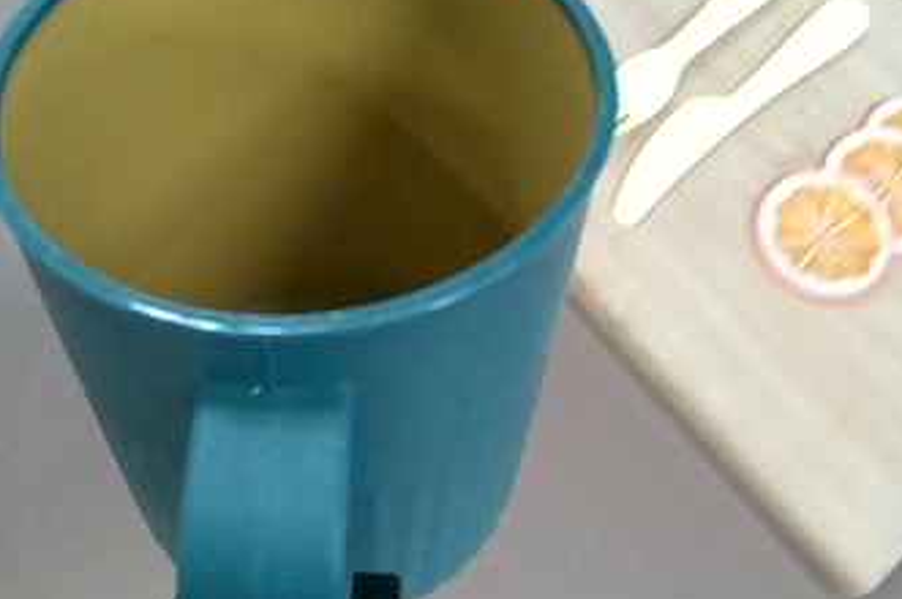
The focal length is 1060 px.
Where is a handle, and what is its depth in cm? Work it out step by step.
Location: (265, 592)
Endpoints: (177, 574), (346, 577)
Size in the image = √((346 − 177)² + (577 − 574)²) = 169 px
Physical size ≈ 1.8 cm
Distance = focal length × physical size / size in the image = 1060 × 1.8 / 169 = 11.3 cm
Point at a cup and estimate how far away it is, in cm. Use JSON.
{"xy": [295, 132], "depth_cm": 18.8}
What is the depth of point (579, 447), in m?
0.41
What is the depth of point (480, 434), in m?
0.14
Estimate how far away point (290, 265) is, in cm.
21.5
